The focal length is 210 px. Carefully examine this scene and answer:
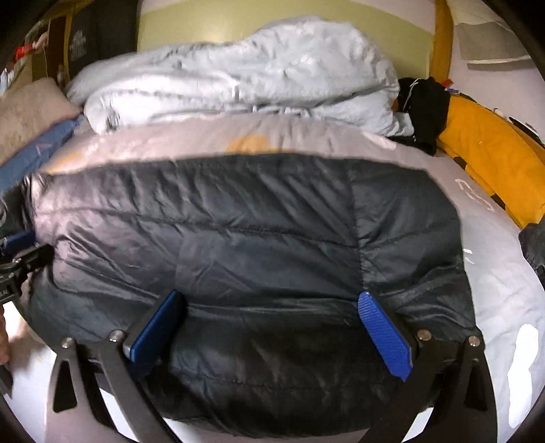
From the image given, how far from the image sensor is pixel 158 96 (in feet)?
1.344

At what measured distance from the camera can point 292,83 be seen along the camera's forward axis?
0.404m

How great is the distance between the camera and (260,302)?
0.121 meters

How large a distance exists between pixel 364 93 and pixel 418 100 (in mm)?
295

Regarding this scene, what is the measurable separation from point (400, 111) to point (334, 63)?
1.106 feet

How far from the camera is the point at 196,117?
466 mm

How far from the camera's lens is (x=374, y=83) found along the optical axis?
394mm

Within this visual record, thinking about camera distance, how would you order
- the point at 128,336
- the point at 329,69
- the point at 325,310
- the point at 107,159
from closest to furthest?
the point at 128,336
the point at 325,310
the point at 107,159
the point at 329,69

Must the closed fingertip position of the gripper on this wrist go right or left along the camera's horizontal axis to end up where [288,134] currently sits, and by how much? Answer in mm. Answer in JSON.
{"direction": "right", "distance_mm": 34}

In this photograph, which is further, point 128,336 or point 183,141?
point 183,141

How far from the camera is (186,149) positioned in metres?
0.336

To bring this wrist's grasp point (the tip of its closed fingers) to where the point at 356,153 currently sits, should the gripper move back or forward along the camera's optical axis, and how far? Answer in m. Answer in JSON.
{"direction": "forward", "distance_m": 0.213}

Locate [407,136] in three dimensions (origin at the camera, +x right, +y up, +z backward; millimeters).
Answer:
(370, 254, -437)

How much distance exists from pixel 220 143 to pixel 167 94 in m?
0.275

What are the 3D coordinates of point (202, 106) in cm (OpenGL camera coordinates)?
(-17.8, 32.2, -45.2)

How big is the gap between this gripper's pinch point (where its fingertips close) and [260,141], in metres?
0.301

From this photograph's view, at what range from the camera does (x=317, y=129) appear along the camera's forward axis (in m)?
0.419

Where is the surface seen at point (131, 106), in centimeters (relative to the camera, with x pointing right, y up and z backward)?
(-38.9, 34.6, -40.9)

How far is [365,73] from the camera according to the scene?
37.7cm

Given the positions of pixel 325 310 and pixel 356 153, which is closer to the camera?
pixel 325 310

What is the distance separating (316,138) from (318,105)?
155mm

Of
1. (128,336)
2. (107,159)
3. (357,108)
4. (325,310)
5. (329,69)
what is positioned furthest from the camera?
(357,108)

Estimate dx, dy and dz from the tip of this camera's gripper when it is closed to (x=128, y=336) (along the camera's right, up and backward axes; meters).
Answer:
(-0.061, -0.008, 0.066)

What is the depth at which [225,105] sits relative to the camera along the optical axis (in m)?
0.463

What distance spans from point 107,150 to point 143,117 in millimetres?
144

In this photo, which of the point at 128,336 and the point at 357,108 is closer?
the point at 128,336

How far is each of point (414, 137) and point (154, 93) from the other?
72.0 cm
